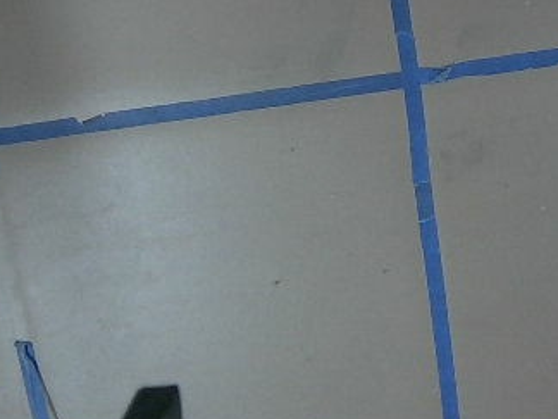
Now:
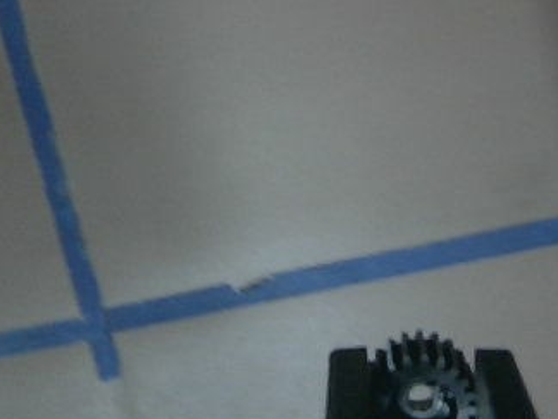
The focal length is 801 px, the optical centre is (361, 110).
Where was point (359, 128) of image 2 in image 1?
[168, 21]
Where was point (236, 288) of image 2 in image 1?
[80, 121]
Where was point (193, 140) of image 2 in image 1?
[57, 20]
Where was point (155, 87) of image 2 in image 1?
out of view
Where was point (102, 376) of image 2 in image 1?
out of view
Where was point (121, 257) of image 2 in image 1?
[2, 95]
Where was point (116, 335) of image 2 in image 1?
out of view
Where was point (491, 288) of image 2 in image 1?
[247, 130]
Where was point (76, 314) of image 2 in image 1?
out of view
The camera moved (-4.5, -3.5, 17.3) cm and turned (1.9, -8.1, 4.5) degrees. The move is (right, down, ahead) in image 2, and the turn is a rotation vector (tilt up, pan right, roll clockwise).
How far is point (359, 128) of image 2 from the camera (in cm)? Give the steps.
Same point in image 1: (168, 21)
Lens distortion: small
With the camera's turn undone = (168, 21) rotated by (-1.9, 8.1, -4.5) degrees = (280, 60)
Shift in x = 280 - 359 = -79 px
Pixels from centre = 280 - 361 = -81 px
Depth = (focal length * move right - pixels from centre * move ahead) / shift = (801 * (-4.5) - (-81) * 17.3) / (-79) = (-3604.5 - (-1401.3)) / (-79) = -2203.2 / (-79) = 27.9 cm
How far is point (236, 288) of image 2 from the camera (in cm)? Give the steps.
Same point in image 1: (80, 121)
Lens distortion: small
With the camera's turn undone = (80, 121) rotated by (-1.9, 8.1, -4.5) degrees = (204, 164)
Shift in y = 164 - 288 = -124 px
Pixels from centre = 164 - 110 = 54 px
Depth = (focal length * move down - pixels from centre * move ahead) / shift = (801 * (-3.5) - 54 * 17.3) / (-124) = (-2803.5 - 934.2) / (-124) = -3737.7 / (-124) = 30.1 cm
